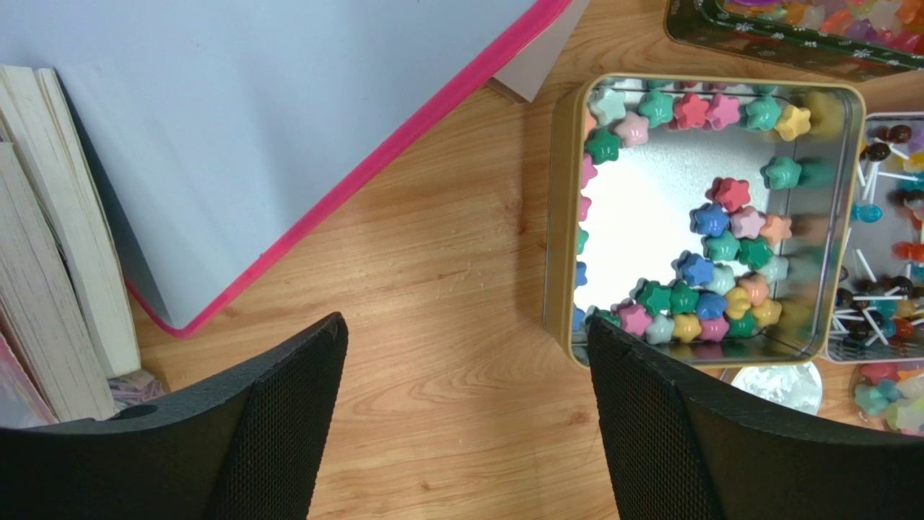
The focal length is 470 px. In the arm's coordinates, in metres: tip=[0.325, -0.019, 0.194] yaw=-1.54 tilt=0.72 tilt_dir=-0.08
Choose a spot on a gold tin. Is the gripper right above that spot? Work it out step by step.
Gold tin: at (559, 217)
Spot straight below the gripper: (443, 250)
Gap right in the image: about 0.076 m
Gap up in the image: about 0.025 m
Image right, in the arm's axes = (cos(yaw), sin(yaw)) = (cos(-1.54), sin(-1.54)) = (0.031, -1.000)
Image up, in the arm's axes = (-sin(yaw), cos(yaw)) = (1.000, 0.031)
Move = gap right * image right + gap up * image up = 0.076 * (0.031, -1.000) + 0.025 * (1.000, 0.031) = (0.027, -0.075) m
New position = tip + move = (0.325, -0.019) + (0.027, -0.075) = (0.352, -0.094) m
Length of the move = sqrt(0.027^2 + (-0.075)^2) = 0.080 m
Lined up (within 0.02 m)? 0.080 >= 0.02, so no
